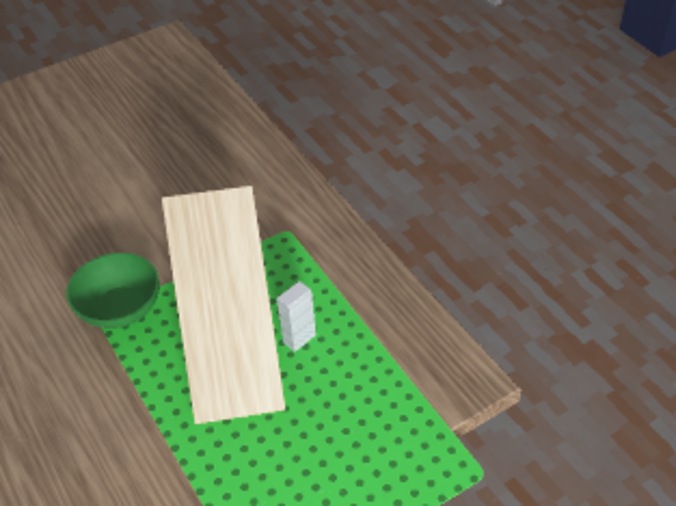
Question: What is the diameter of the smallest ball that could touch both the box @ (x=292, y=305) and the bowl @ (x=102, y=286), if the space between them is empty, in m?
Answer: approx. 0.16m

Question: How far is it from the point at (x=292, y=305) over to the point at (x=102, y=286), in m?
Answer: approx. 0.27m

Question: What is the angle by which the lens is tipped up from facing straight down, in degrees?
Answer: approx. 43 degrees

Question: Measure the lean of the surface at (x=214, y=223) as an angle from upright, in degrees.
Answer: approx. 53 degrees

